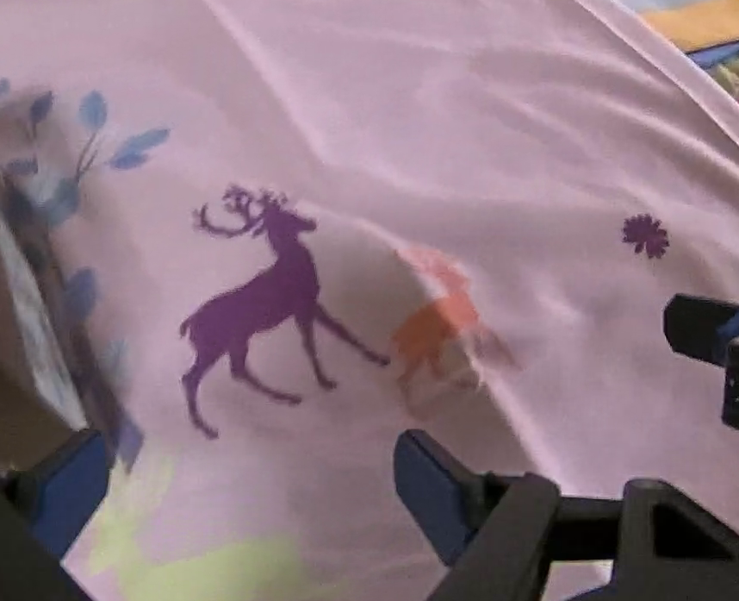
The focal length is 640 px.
The surface at (116, 550) is how far from the camera (millimetres)? Roughly is fine. Write numbers in words. -> two hundred seventeen millimetres
The surface at (423, 249) is how far from the camera (millimetres)? Roughly is fine. Write numbers in words. -> two hundred ninety-eight millimetres
The surface at (251, 475) is how far from the camera (millimetres)? Roughly is fine. Write numbers in words. -> two hundred forty millimetres
The surface at (193, 226) is how far from the camera (millimetres)? Roughly is fine. Write numbers in words. -> two hundred ninety-eight millimetres
